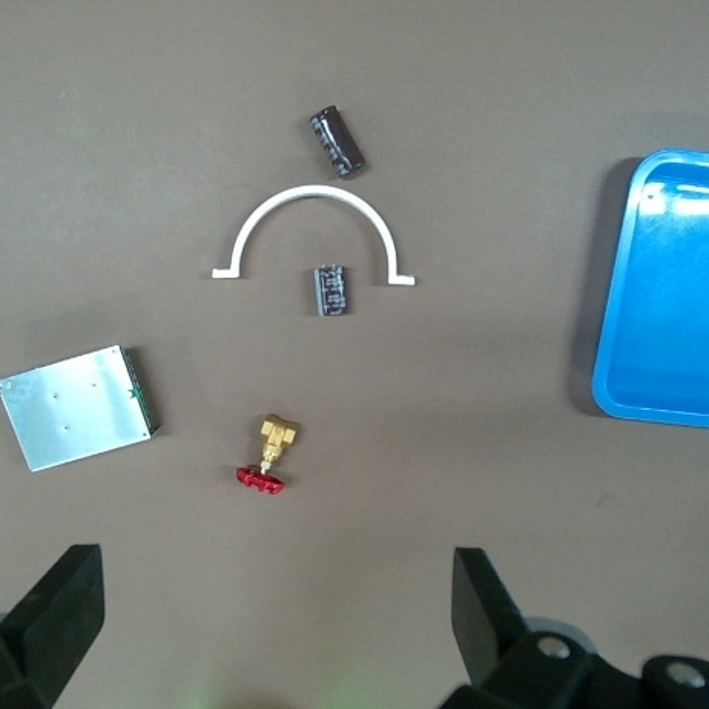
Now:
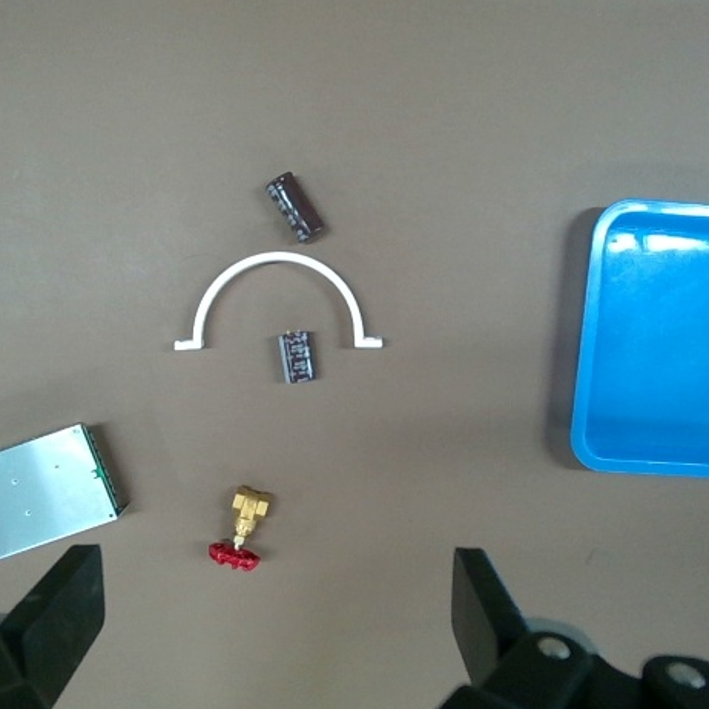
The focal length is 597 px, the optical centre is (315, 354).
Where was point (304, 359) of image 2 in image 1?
[338, 293]
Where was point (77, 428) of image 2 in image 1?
[115, 350]
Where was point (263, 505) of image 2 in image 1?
[290, 433]
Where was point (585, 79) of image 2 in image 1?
[636, 23]
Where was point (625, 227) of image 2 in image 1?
[663, 178]
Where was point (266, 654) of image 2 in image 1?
[285, 575]
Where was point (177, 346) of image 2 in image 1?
[214, 274]
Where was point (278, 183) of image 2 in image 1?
[322, 116]
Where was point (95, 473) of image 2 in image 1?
[131, 393]
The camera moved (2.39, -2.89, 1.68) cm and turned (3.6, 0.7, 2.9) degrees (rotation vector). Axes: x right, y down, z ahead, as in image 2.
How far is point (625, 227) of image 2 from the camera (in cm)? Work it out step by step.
Same point in image 1: (663, 178)
Lens distortion: small
Without the rotation = (663, 178) rotated by (-3.6, -0.7, -2.9) degrees = (639, 202)
Parallax in y = 202 - 227 = -25 px
Pixels from centre = 202 - 354 = -152 px
Depth = (focal length · move down - pixels from centre · move ahead) / parallax = (597 · (-2.89) - (-152) · 1.68) / (-25) = (-1725.33 - (-255.36)) / (-25) = -1469.97 / (-25) = 58.8 cm
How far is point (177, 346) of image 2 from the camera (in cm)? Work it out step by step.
Same point in image 1: (214, 274)
Lens distortion: small
Without the rotation = (214, 274) rotated by (-3.6, -0.7, -2.9) degrees = (204, 317)
Parallax in y = 317 - 346 = -29 px
Pixels from centre = 317 - 354 = -37 px
Depth = (focal length · move down - pixels from centre · move ahead) / parallax = (597 · (-2.89) - (-37) · 1.68) / (-29) = (-1725.33 - (-62.16)) / (-29) = -1663.17 / (-29) = 57.4 cm
